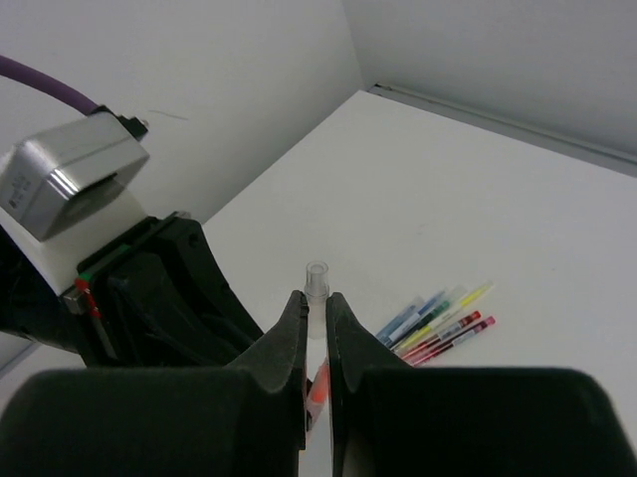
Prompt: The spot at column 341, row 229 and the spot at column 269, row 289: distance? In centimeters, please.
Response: 14.9 cm

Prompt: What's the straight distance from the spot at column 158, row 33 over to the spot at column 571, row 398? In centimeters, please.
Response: That's roughly 75.8 cm.

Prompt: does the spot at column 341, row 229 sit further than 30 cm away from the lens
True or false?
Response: true

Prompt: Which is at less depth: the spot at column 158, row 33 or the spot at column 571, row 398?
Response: It looks like the spot at column 571, row 398 is nearer.

